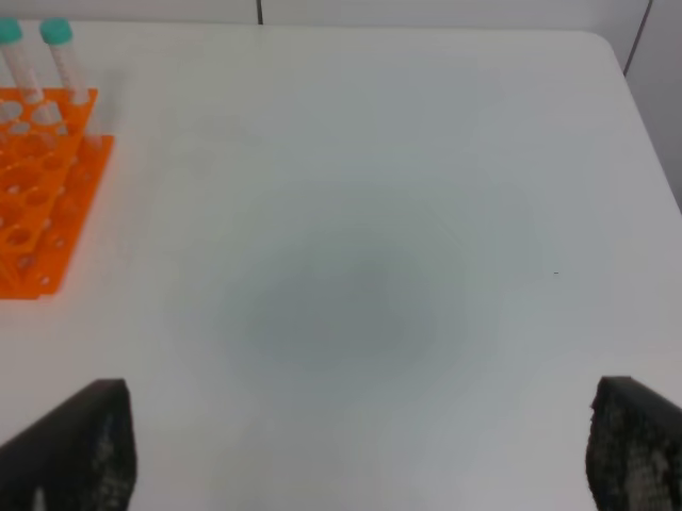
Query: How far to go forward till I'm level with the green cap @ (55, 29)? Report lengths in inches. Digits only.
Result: 15.1
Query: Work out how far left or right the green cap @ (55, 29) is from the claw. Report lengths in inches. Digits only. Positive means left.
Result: 7.4
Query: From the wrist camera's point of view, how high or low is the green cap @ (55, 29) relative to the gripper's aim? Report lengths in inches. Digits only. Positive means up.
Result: 1.7
